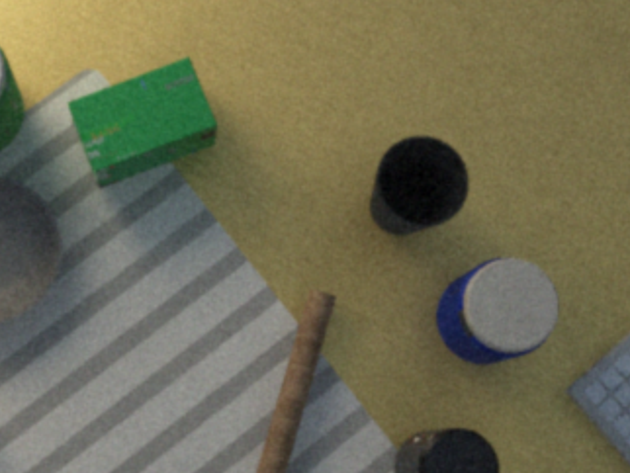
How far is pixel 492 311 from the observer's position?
1.082 meters

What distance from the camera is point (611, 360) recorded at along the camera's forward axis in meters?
1.188

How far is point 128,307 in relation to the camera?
3.806ft

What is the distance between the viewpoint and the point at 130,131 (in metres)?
1.112
